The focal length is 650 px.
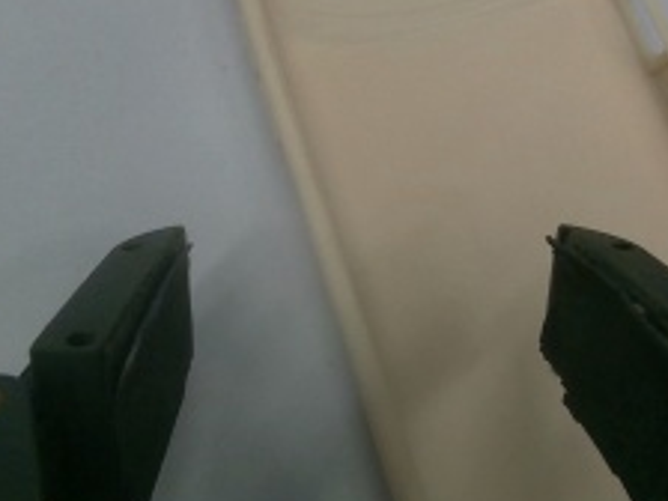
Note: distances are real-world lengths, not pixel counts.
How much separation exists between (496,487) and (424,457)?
0.045 ft

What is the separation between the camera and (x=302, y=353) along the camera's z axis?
0.122 m

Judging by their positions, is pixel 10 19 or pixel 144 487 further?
pixel 10 19

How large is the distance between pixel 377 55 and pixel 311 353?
6.3cm

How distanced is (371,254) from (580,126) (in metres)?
0.053

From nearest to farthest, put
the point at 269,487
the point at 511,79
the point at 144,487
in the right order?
1. the point at 144,487
2. the point at 269,487
3. the point at 511,79

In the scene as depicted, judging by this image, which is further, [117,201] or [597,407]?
[117,201]

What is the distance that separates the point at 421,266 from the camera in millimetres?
127

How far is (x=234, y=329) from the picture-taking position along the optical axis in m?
0.121

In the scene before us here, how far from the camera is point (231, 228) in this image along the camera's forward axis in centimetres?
12.5

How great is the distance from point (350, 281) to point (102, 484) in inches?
2.63

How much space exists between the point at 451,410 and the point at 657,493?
5.0 centimetres

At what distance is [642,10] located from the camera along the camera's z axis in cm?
14.4

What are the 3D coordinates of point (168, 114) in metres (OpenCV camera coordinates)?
(-0.034, -0.027, 0.129)

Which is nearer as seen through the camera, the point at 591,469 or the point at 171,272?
the point at 171,272

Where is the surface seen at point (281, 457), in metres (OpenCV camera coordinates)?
(-0.010, 0.037, 0.118)

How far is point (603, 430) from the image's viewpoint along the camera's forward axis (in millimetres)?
85

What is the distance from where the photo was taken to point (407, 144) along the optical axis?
132mm

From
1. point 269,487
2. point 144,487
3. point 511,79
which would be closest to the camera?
point 144,487

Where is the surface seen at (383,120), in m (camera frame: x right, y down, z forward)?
(0.010, -0.027, 0.133)

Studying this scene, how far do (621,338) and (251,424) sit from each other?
0.066 metres

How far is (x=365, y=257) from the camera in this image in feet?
0.415

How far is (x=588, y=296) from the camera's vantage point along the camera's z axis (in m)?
0.086
